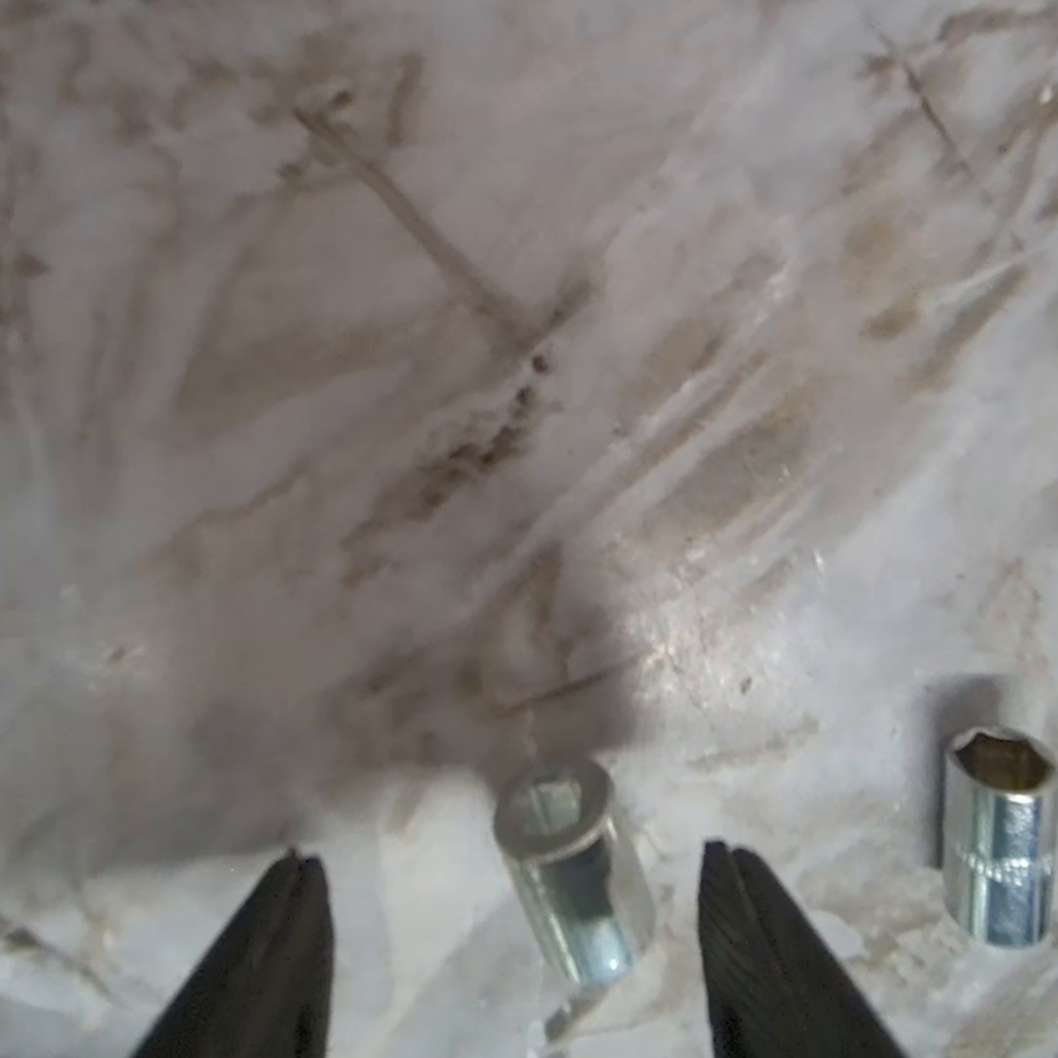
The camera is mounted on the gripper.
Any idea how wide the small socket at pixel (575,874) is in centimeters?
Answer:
1.4 centimeters
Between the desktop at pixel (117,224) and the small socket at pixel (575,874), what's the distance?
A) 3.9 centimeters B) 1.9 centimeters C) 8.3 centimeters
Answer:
C)
